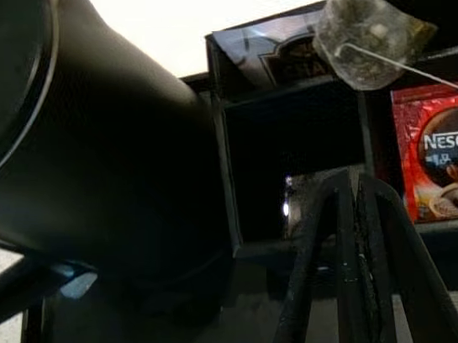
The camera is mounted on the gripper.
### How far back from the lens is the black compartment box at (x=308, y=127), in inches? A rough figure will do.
12 inches

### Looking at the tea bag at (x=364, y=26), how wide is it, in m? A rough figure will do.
0.05 metres

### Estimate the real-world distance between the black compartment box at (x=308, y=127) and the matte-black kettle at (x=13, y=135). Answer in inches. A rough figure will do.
6 inches

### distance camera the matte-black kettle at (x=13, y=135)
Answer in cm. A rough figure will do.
21 centimetres

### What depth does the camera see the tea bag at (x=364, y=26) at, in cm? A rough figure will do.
25 centimetres

